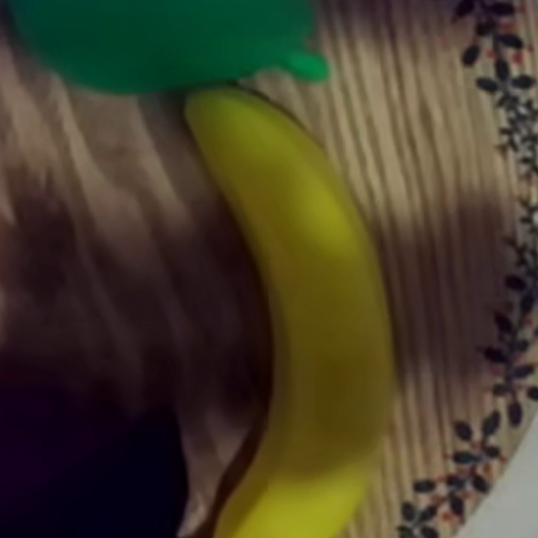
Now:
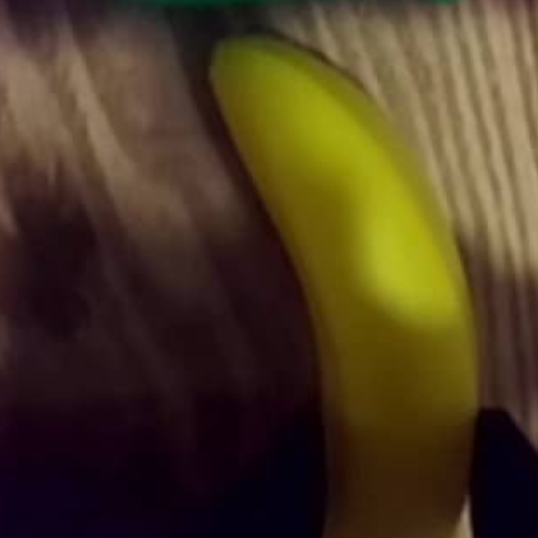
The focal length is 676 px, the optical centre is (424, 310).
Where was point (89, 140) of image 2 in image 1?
[71, 155]
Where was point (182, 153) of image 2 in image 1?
[138, 165]
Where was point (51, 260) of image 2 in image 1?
[39, 243]
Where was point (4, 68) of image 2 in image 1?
[10, 101]
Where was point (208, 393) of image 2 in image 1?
[153, 348]
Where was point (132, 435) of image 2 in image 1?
[94, 381]
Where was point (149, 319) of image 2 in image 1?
[111, 289]
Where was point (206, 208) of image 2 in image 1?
[154, 206]
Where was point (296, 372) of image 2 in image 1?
[219, 333]
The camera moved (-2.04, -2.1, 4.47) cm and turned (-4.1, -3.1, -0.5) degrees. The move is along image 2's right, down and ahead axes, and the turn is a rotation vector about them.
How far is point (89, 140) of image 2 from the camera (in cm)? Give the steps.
Match in image 1: (71, 155)
Lens distortion: too large to triangulate
Estimated depth ≈ 11.8 cm
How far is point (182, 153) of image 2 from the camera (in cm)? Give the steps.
Match in image 1: (138, 165)
Lens distortion: too large to triangulate
Estimated depth ≈ 12.5 cm
